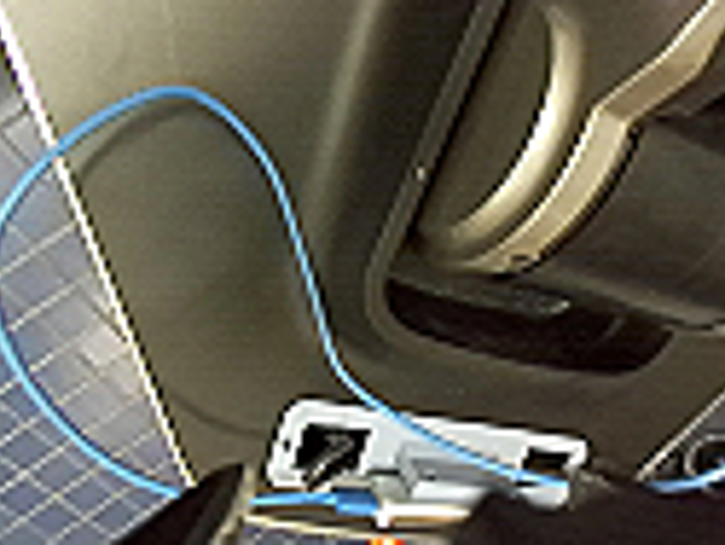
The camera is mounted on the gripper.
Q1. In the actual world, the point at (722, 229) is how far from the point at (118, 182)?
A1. I get 24.3 centimetres.

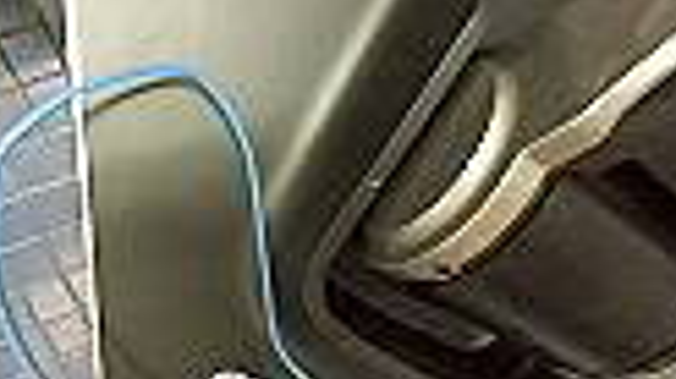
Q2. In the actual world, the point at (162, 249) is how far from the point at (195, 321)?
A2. I get 4.5 centimetres.

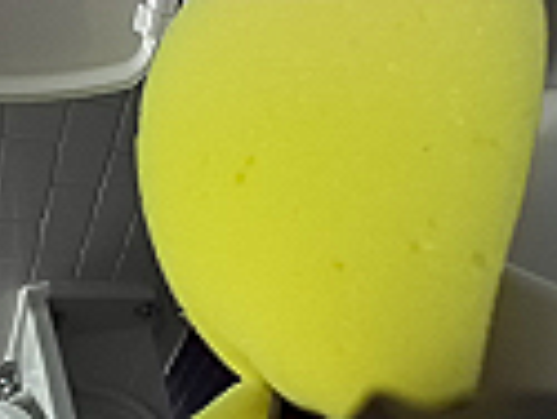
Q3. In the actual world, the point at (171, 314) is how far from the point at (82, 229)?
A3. I get 37.8 centimetres.

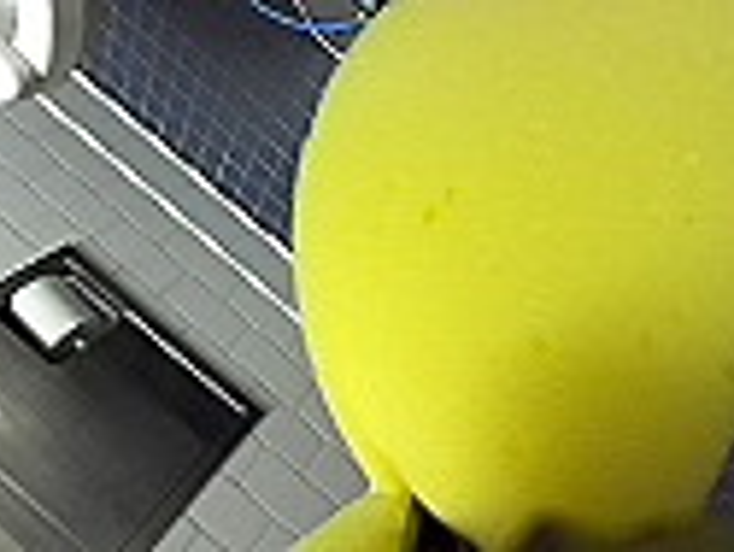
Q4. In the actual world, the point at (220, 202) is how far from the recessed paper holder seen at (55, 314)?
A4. I get 37.8 centimetres.

